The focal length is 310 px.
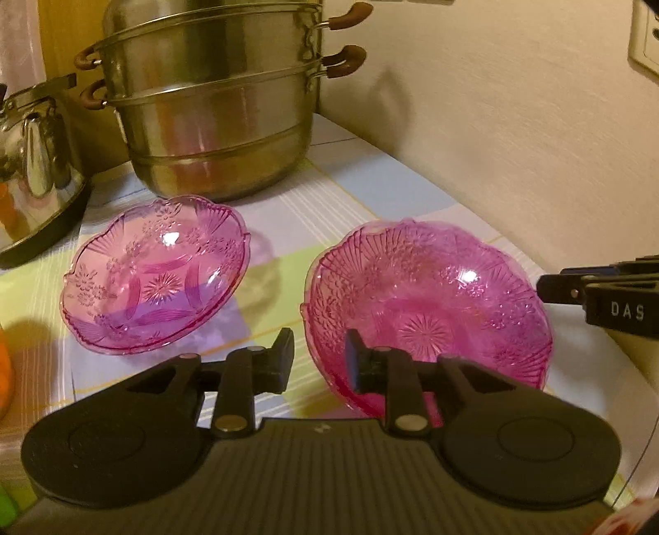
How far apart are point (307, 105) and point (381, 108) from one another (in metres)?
0.167

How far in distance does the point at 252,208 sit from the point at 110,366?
0.229 meters

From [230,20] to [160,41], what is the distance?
0.068 metres

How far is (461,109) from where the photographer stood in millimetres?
323

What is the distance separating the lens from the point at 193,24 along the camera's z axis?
202 mm

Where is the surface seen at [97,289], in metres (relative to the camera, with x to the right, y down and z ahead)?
(-0.212, 0.028, 0.238)

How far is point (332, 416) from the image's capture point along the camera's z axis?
0.185 metres

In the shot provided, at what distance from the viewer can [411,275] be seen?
0.253m

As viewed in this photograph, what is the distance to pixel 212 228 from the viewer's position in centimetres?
28.9

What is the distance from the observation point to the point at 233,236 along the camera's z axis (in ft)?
0.874

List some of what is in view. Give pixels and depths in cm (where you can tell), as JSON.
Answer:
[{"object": "big pink bowl", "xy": [428, 305], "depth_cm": 24.4}, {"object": "tall shiny steamer pot", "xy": [214, 111], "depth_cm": 26.8}, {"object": "checked cloth", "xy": [313, 214], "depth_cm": 34.2}, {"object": "shiny kettle", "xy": [37, 165]}, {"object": "small pink bowl", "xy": [157, 272], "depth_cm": 27.5}, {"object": "cream wall", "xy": [515, 124], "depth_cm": 26.6}]

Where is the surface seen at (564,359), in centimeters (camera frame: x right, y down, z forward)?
(21.8, 8.8, 20.2)

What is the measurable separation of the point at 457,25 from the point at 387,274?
1.033ft

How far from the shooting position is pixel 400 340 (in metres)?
0.225

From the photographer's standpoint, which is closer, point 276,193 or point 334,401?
point 334,401

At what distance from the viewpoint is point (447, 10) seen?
10.28 inches

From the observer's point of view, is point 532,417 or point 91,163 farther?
point 91,163
